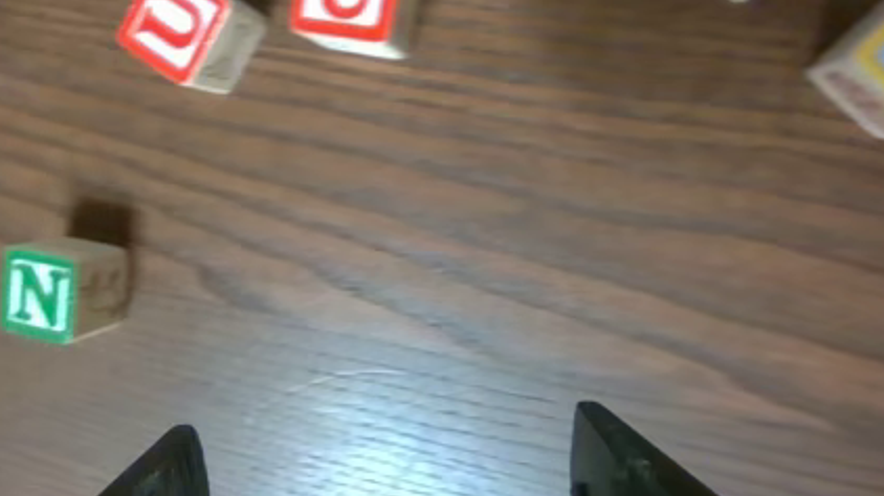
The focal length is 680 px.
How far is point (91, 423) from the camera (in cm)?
26.6
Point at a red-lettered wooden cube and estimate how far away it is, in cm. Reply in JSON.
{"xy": [191, 30], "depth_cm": 20.9}
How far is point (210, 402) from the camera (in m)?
0.251
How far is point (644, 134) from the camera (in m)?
0.205
